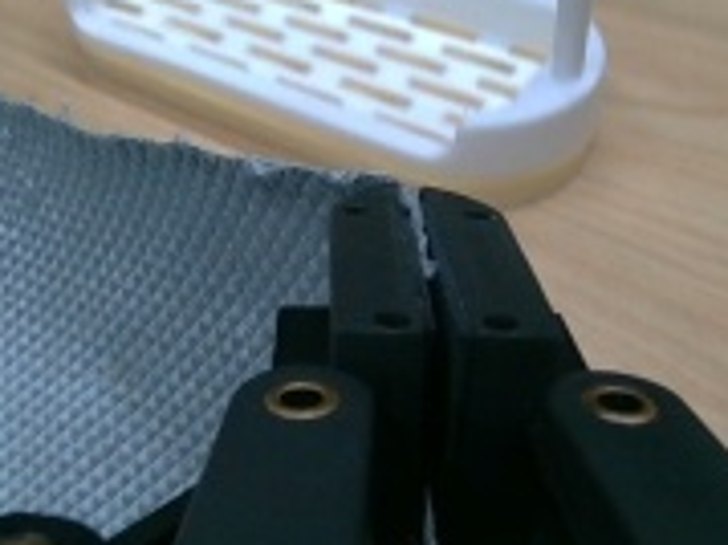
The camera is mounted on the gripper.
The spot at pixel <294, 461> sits 6.5 cm from the camera.
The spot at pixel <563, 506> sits 6.7 cm from the camera.
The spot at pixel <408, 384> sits 7.8 cm from the camera.
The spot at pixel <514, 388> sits 7.7 cm from the camera.
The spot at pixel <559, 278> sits 20.1 cm from the camera.
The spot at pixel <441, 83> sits 23.0 cm from the camera.
